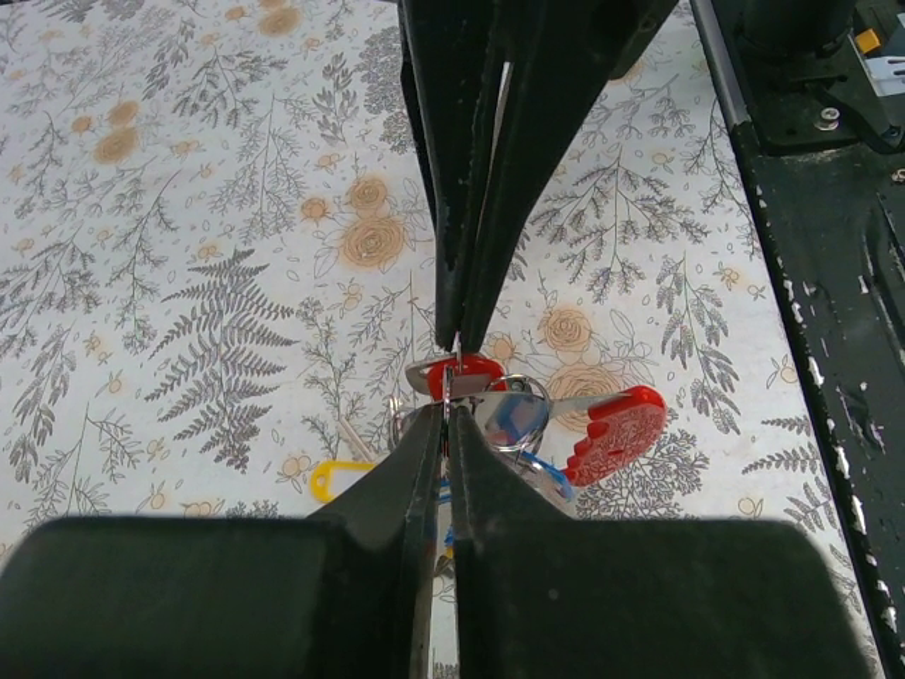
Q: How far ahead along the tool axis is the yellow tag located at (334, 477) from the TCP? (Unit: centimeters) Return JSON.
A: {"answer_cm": 5.3}
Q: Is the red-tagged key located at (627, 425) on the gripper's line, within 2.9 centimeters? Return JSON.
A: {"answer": false}
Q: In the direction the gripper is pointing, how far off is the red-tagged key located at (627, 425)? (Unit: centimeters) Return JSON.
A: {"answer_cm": 1.0}
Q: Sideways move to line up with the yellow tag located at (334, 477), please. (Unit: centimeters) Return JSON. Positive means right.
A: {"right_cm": -6.1}
